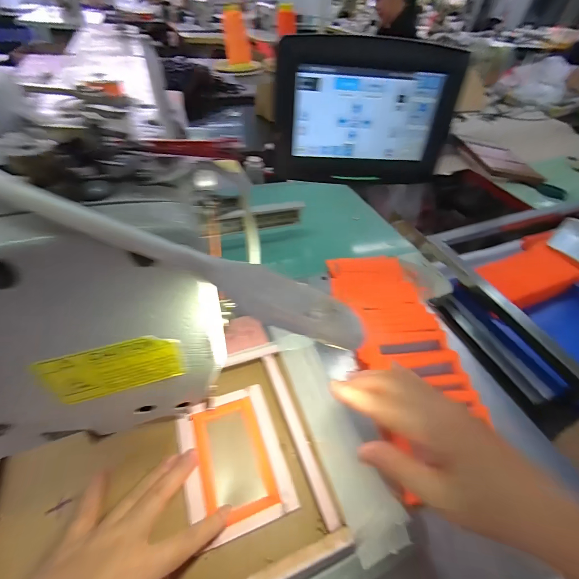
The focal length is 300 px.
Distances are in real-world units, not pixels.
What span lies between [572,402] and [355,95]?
0.593 meters

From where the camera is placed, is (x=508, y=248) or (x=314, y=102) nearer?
(x=314, y=102)

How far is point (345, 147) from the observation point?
34.5cm

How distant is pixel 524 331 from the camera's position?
1.712ft

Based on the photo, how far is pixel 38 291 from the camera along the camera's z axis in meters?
0.118

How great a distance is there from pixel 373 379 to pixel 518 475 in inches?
4.10

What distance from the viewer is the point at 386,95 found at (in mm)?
317

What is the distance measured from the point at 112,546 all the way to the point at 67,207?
0.239m

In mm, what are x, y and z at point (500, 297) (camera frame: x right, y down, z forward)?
(398, 16, 558)

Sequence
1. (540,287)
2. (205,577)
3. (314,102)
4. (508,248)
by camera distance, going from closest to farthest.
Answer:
(205,577), (314,102), (540,287), (508,248)

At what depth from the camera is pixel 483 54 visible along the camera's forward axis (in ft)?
5.973

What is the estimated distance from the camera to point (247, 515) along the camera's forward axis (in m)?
0.259

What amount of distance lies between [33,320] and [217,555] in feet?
0.789

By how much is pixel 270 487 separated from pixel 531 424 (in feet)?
0.993

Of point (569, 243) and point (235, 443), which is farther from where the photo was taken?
point (569, 243)

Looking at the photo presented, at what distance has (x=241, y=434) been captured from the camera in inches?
11.99

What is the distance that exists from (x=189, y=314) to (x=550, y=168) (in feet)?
5.481

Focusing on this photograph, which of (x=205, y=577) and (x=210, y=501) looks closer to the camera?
(x=205, y=577)

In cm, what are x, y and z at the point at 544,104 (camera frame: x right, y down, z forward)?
(131.5, -95.1, 152.6)

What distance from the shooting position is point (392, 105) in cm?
32.3

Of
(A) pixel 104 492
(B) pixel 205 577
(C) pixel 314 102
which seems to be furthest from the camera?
(C) pixel 314 102

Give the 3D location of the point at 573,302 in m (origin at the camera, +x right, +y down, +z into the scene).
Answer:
(0.667, 0.030, 0.695)

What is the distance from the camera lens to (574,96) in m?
1.427
